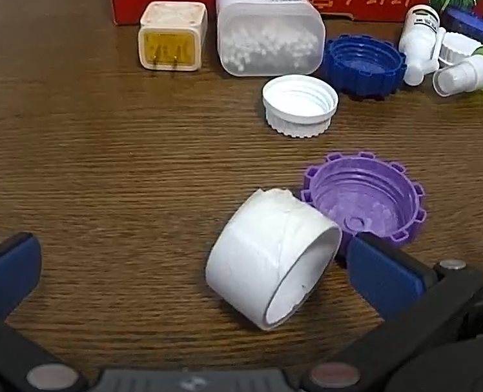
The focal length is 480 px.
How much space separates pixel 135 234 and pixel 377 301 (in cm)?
11.6

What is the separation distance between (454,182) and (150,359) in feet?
0.569

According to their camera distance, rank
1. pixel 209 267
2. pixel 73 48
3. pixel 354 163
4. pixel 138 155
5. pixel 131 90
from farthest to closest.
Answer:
1. pixel 73 48
2. pixel 131 90
3. pixel 138 155
4. pixel 354 163
5. pixel 209 267

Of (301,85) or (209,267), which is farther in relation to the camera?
(301,85)

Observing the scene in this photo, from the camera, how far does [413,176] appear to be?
0.241 meters

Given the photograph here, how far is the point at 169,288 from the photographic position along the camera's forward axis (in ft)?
0.618

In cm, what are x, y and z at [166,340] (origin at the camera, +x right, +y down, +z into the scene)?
(-2.7, 5.4, 17.1)

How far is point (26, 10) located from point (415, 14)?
0.333 meters

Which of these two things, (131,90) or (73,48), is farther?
(73,48)

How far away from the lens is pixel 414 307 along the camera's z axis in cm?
8.4

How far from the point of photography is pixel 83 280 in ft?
0.615

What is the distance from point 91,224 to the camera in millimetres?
209

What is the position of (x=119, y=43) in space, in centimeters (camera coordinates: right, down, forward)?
(-8.9, -11.0, 33.2)

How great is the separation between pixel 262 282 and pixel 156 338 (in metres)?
0.050

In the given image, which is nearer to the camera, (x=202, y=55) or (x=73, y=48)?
(x=202, y=55)

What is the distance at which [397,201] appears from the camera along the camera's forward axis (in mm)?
210

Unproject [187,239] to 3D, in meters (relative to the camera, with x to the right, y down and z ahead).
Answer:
(-0.023, 0.019, 0.207)

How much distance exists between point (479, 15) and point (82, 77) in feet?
1.135

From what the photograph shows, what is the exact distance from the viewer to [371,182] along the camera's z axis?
8.54 inches

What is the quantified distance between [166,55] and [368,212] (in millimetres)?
165

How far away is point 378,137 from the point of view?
26.4 centimetres

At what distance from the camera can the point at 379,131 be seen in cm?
26.6

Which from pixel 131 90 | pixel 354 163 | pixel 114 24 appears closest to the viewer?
pixel 354 163
